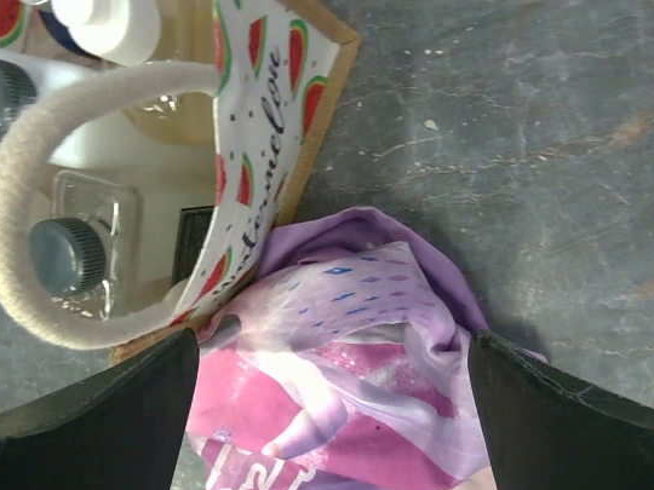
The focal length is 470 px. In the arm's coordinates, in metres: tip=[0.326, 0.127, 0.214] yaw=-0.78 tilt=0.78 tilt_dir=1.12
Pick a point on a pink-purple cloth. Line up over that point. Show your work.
Pink-purple cloth: at (349, 363)
Spot straight below the gripper: (407, 281)
Gap right in the picture ≈ -0.029 m
Gap up in the picture ≈ -0.047 m
Picture right, in the arm's axes = (cos(yaw), sin(yaw)) = (cos(-0.78), sin(-0.78)) = (0.711, -0.703)
Picture up, in the arm's axes = (-sin(yaw), cos(yaw)) = (0.703, 0.711)
Move = gap right × picture right + gap up × picture up = -0.029 × (0.711, -0.703) + (-0.047) × (0.703, 0.711) = (-0.054, -0.013) m
Target = tip + move = (0.326, 0.127) + (-0.054, -0.013) = (0.272, 0.114) m
Distance to move = √((-0.054)² + (-0.013)²) = 0.056 m
Lined up already (within 0.02 m)? 0.056 ≥ 0.02, so no
